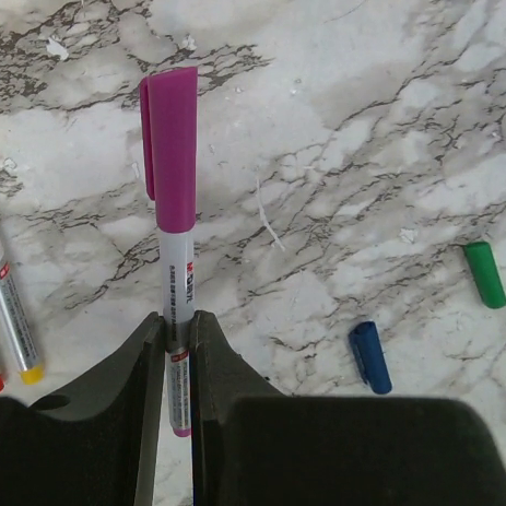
Prompt: Could you estimate how far the magenta cap at x=167, y=93 is from the camera? Answer in a sentence.
Response: I'd estimate 9.5 centimeters.

Prompt: how long is the magenta cap at x=167, y=93
Tell me briefly.
Response: Roughly 4.0 centimeters.

Prompt: Please tell me the depth of the blue cap at x=364, y=339 as seen from the camera. Tell me briefly.
Response: 22.2 centimeters or so.

Prompt: Tell me the width of the magenta cap at x=167, y=93 in the real world. Answer in a sentence.
Response: I'd say 1.4 centimeters.

